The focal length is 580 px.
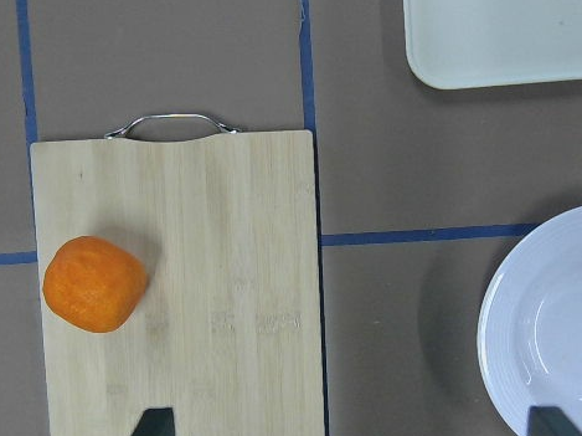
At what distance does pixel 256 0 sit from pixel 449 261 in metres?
0.276

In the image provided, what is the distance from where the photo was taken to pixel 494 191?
0.492 meters

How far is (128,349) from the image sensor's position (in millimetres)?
499

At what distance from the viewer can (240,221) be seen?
1.610 ft

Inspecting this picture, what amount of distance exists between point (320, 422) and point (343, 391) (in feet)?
0.108

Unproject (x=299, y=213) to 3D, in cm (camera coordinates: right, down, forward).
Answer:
(0.7, -0.4, 48.9)

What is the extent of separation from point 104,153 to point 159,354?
18.0 centimetres

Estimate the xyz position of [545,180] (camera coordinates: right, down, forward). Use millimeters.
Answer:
(216, -31, 491)

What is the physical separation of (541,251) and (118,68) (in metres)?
0.383

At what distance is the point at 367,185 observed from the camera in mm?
494

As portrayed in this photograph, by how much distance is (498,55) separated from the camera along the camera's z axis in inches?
19.01

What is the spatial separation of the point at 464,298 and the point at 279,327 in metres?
0.162

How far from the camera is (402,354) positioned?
50.0 cm

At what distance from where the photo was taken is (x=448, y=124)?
49.0cm

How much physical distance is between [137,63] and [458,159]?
28.6 centimetres

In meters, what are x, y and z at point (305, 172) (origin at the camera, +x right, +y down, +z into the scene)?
(0.013, -0.039, 0.487)

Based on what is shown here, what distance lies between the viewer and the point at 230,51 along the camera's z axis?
1.617ft

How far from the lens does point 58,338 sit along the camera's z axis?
0.501 meters
